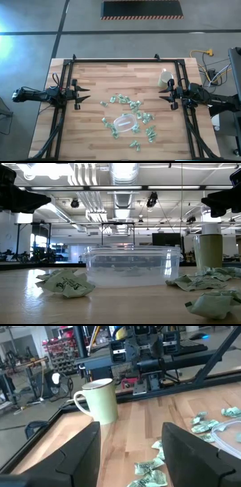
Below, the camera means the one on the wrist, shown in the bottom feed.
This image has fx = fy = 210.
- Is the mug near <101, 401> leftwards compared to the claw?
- Yes.
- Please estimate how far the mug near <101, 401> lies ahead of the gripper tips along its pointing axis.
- 35.4 centimeters.
